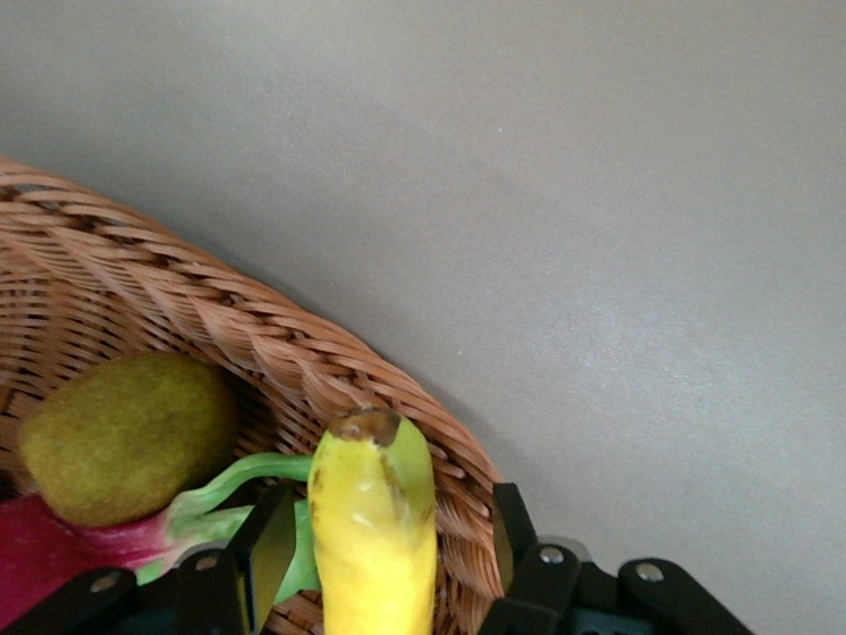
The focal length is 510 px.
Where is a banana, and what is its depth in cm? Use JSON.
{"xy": [372, 479], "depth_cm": 13.3}
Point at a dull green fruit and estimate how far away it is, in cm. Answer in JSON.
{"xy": [142, 429], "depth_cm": 17.4}
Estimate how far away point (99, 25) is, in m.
0.22
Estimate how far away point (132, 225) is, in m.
0.16
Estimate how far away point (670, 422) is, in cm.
22.3
